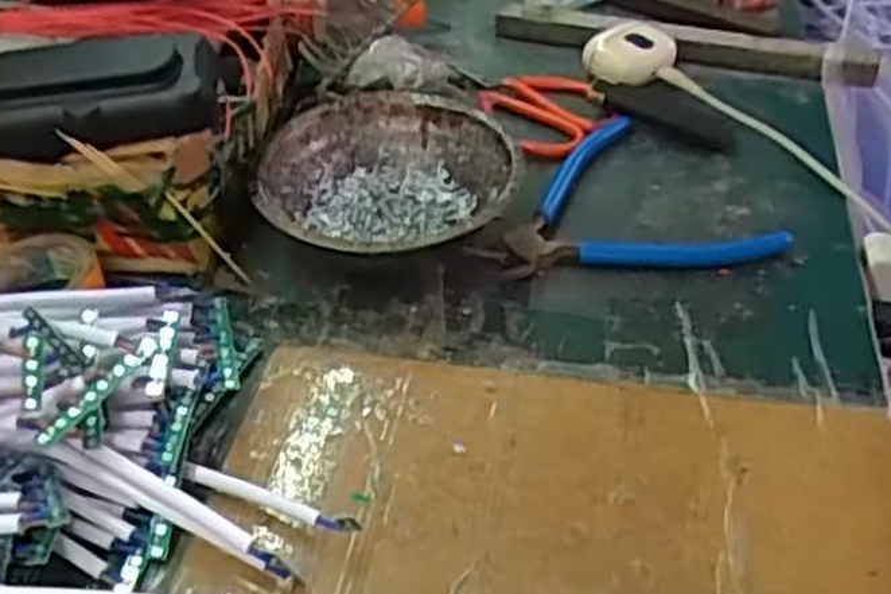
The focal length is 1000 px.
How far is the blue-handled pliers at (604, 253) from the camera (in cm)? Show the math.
Edges: (466, 251), (790, 234)
Actual size across the view ≈ 16.0 cm
Size in pixels = sqrt((790 - 466)^2 + (251 - 234)^2) = 324 px
Depth = focal length * actual size / size in pixels = 1000 * 16.0 / 324 = 49.4 cm
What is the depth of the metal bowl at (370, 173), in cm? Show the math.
Edges: (253, 174), (523, 174)
Actual size across the view ≈ 13.0 cm
Size in pixels = 523 - 253 = 270 px
Depth = focal length * actual size / size in pixels = 1000 * 13.0 / 270 = 48.1 cm
